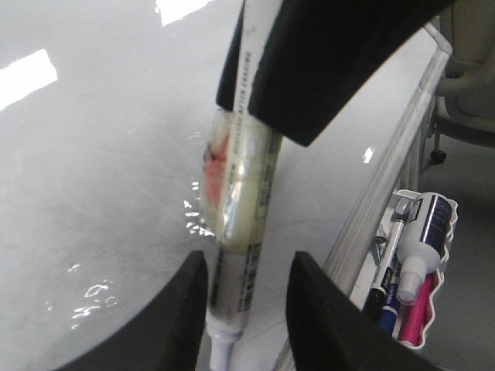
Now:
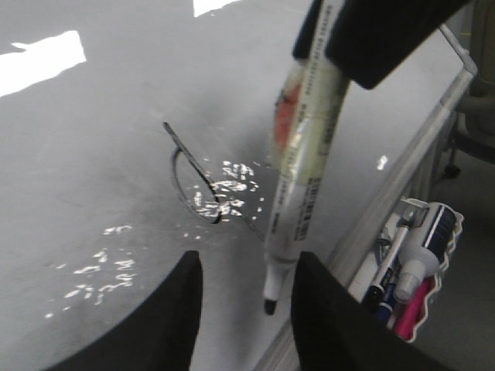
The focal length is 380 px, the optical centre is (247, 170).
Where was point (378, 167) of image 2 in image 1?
[365, 161]
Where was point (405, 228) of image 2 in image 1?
[400, 222]
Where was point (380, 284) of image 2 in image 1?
[381, 286]
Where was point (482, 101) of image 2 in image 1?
[459, 84]
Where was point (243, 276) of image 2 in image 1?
hidden
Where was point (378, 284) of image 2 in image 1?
[379, 285]
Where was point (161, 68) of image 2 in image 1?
[106, 76]
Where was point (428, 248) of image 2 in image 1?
[427, 242]
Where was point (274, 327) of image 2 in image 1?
[267, 359]
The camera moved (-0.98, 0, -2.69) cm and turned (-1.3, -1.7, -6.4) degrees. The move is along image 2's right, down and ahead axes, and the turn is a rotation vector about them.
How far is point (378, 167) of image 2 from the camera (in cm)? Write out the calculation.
Match in image 1: (365, 161)
Lens distortion: small
Without the rotation = (365, 161) rotated by (1.3, 1.7, 6.4) degrees = (378, 166)
Shift in y = 166 - 167 = -1 px, too small to triangulate
Estimated depth ~ 32.0 cm
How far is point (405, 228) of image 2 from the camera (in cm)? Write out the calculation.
Match in image 1: (400, 222)
Lens distortion: small
Without the rotation = (400, 222) rotated by (1.3, 1.7, 6.4) degrees = (406, 231)
Shift in y = 231 - 228 = 3 px, too small to triangulate
Estimated depth ~ 49.1 cm
